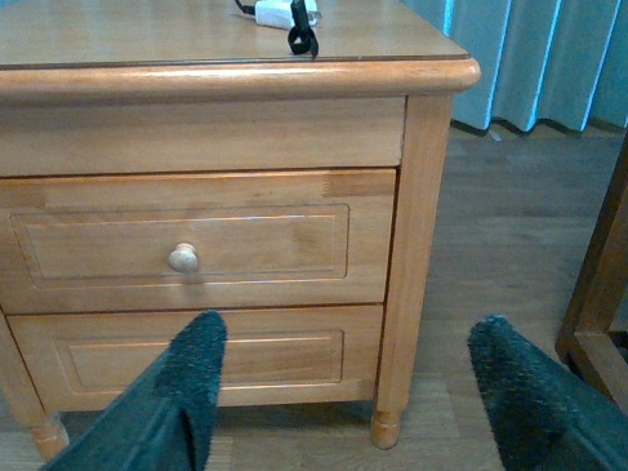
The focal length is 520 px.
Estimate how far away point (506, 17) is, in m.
1.27
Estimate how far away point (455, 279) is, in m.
0.91
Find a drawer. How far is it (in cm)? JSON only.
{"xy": [67, 244], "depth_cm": 45.0}
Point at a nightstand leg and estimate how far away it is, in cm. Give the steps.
Location: (50, 436)
Opposite edges: (36, 444), (64, 430)
Apparent size = √((64 − 36)² + (444 − 430)²) = 31 px
Physical size ≈ 3.6 cm
Depth = focal length × physical size ÷ apparent size = 520 × 3.6 ÷ 31 = 60.4 cm
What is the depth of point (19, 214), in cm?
43.3
